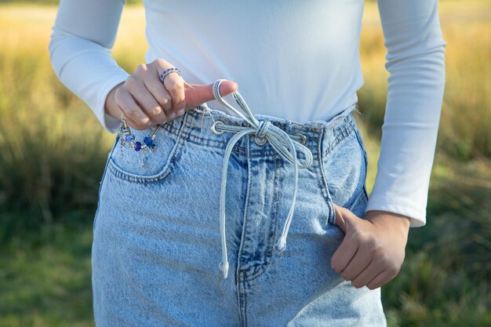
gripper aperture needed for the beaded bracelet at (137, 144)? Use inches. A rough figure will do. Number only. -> 2
